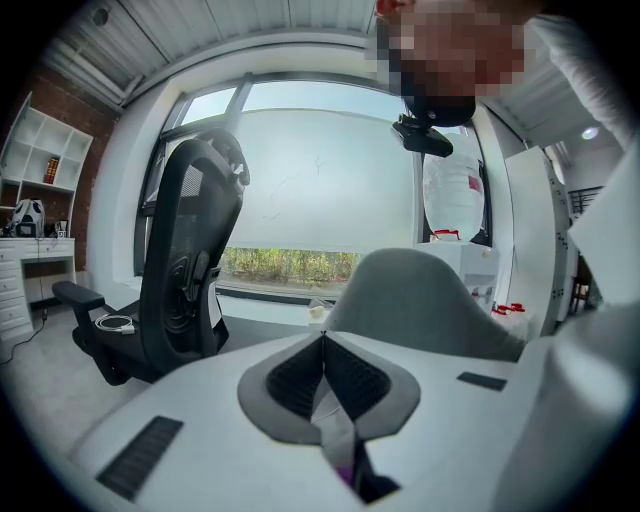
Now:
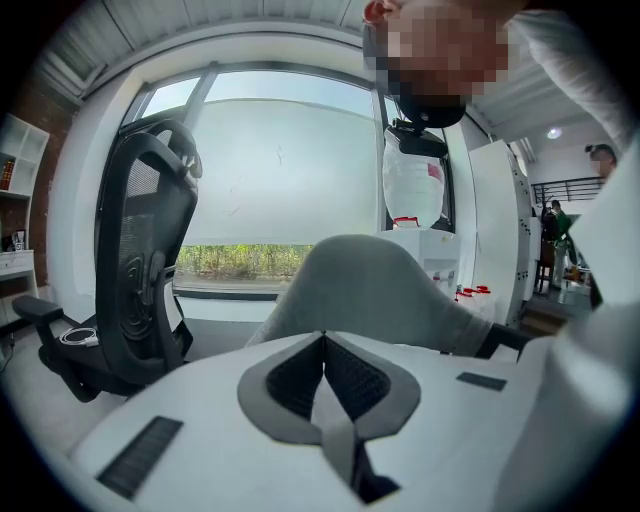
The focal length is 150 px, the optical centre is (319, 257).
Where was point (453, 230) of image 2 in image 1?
[490, 243]
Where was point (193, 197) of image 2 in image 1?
[238, 202]
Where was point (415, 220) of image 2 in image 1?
[456, 233]
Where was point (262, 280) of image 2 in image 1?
[293, 283]
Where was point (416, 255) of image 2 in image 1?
[457, 269]
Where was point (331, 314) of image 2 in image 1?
[376, 324]
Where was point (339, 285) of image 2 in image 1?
[386, 297]
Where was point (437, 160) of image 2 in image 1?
[477, 172]
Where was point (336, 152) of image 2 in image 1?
[373, 161]
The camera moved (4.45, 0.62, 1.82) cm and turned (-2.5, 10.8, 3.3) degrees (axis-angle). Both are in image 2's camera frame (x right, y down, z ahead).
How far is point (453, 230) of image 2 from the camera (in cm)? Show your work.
Match in image 1: (490, 243)
Lens distortion: too large to triangulate
Estimated depth: about 118.8 cm
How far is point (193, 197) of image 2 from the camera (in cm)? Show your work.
Match in image 1: (238, 202)
Lens distortion: too large to triangulate
Estimated depth: about 46.6 cm
